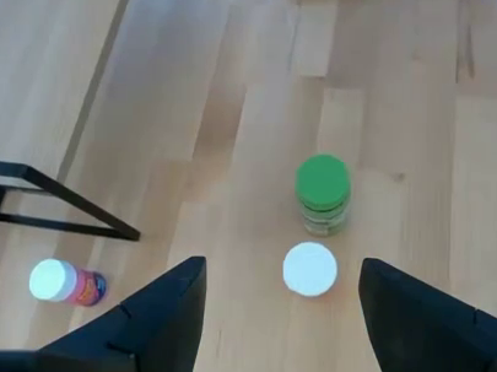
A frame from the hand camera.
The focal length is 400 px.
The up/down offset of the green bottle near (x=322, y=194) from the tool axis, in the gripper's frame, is 45 millimetres down.
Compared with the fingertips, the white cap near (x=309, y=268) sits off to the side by 42 millimetres right.
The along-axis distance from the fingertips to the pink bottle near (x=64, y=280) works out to 223 millimetres.
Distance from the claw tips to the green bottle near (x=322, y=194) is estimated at 227 millimetres.
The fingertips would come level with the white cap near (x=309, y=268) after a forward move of 210 millimetres.
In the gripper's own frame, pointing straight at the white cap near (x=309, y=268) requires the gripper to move down.
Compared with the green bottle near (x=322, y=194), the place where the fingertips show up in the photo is lower.
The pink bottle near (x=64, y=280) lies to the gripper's left.
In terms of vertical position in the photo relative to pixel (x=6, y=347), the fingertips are further up.
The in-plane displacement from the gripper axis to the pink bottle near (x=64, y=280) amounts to 181 millimetres left and 130 millimetres down.
